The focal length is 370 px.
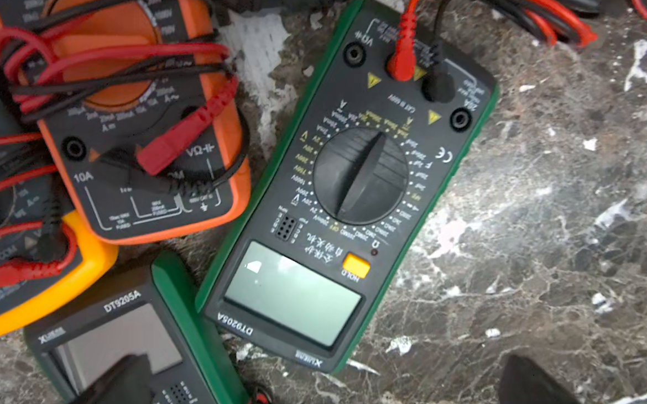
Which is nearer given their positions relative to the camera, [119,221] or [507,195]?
[119,221]

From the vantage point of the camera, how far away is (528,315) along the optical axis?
23.0 centimetres

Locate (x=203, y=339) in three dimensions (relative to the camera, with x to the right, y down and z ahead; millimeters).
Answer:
(-63, 66, 202)

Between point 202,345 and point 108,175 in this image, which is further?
point 202,345

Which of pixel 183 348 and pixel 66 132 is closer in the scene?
pixel 66 132

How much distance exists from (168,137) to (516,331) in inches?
8.69

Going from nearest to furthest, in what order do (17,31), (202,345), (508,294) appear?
(17,31)
(202,345)
(508,294)

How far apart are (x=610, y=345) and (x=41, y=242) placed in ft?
1.03

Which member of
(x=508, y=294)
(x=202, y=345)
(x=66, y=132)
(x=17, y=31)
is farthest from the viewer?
(x=508, y=294)

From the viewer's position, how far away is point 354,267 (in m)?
0.18

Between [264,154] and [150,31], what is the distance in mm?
78

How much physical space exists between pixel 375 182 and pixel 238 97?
0.261 feet

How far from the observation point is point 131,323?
194 millimetres

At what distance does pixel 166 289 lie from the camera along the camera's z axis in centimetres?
19.1

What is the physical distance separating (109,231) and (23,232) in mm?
36

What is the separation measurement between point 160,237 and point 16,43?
89 millimetres

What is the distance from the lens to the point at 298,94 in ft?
0.61

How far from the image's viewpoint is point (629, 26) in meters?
0.18

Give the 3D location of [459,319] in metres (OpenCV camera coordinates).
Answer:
(0.081, 0.065, 0.230)

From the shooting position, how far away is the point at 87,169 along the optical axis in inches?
6.06

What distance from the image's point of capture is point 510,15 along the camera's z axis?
158 millimetres

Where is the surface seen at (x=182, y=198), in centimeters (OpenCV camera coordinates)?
(-6.1, -0.2, 16.1)

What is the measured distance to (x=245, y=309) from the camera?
0.20 m
